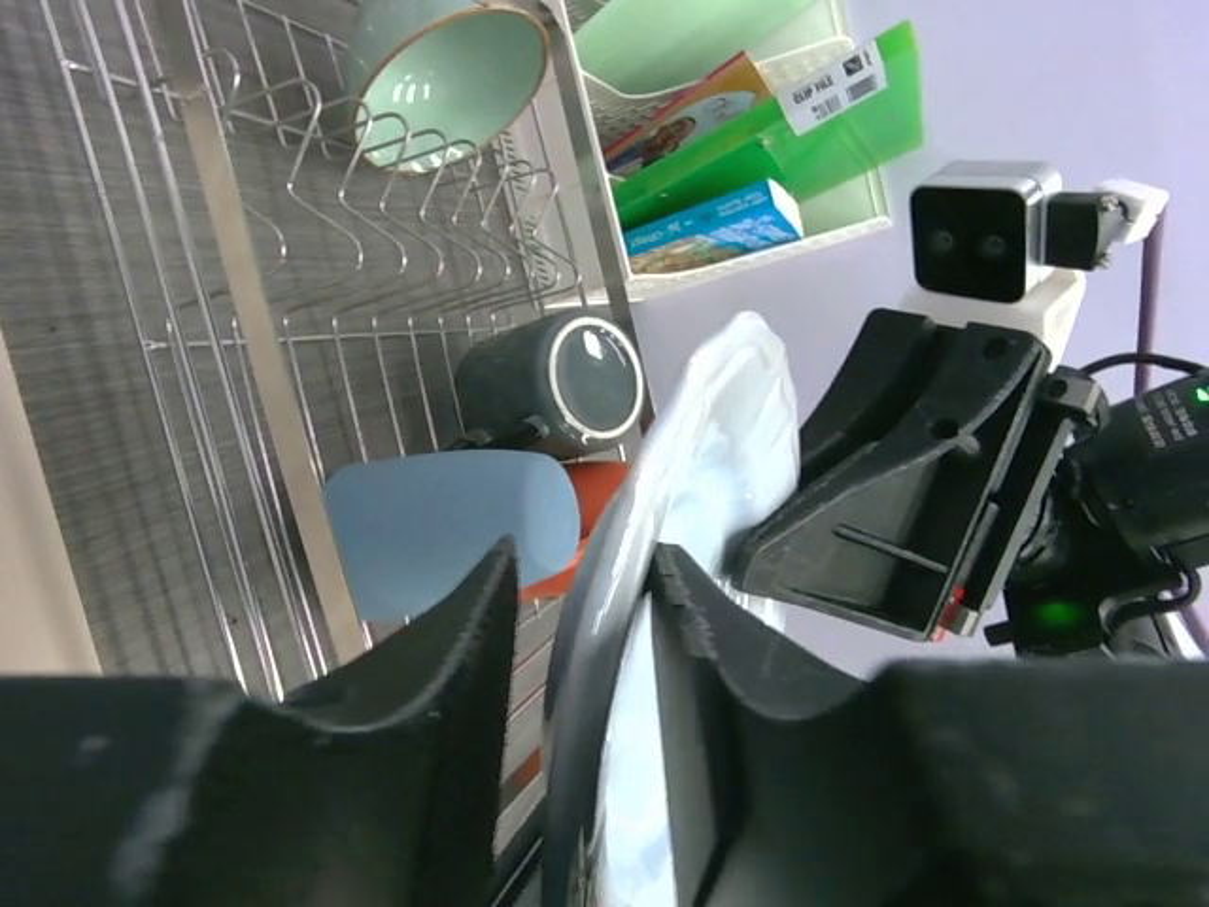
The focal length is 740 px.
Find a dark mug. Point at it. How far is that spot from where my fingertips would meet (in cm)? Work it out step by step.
Where the fingertips would meet: at (589, 548), depth ≈ 14.9 cm
Dark mug: at (560, 378), depth ≈ 40.6 cm
Forward = object depth - fingertip depth = 40.6 - 14.9 = 25.7 cm
Right of the fingertips ≈ -2.2 cm
Down from the fingertips ≈ -6.1 cm
Total distance = √(forward² + right² + down²) = √(25.7² + (-2.2)² + (-6.1)²) = 26.5 cm
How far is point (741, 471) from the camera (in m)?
0.184
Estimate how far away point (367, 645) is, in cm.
24.7
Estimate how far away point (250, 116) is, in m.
0.377
